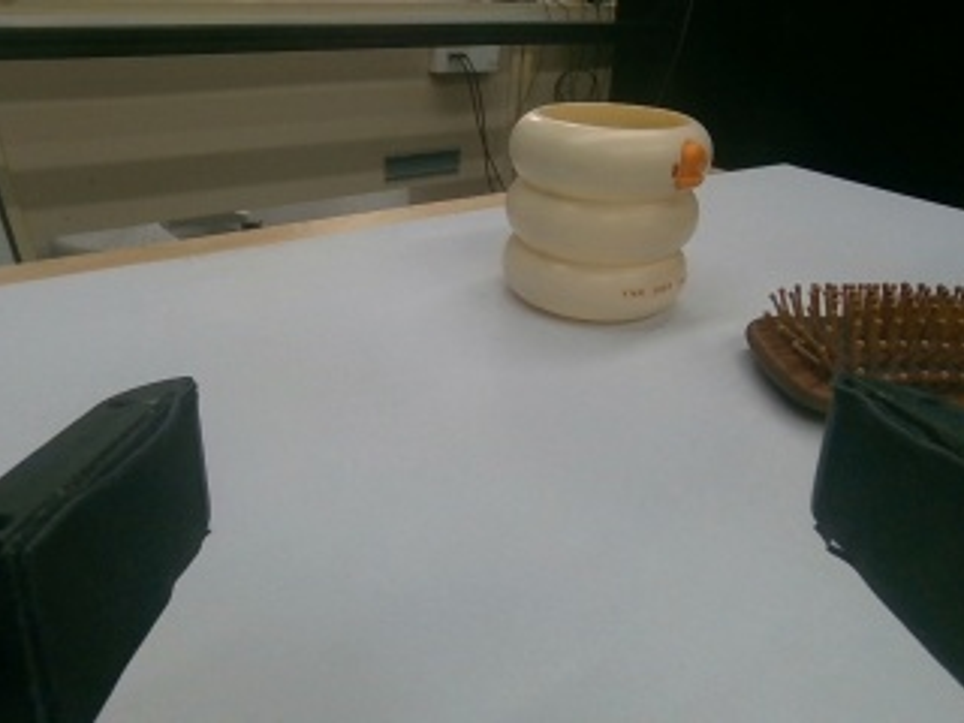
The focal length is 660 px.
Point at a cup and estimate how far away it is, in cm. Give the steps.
Location: (600, 212)
Edge pixels: (506, 206), (696, 217)
Size in the image = √((696 - 506)² + (217 - 206)²) = 190 px
Physical size ≈ 9.6 cm
Depth = focal length × physical size / size in the image = 660 × 9.6 / 190 = 33.3 cm
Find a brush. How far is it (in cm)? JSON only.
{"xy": [914, 341], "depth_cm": 27.9}
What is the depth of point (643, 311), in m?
0.345
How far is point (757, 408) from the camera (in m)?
0.284
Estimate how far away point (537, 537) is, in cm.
21.5
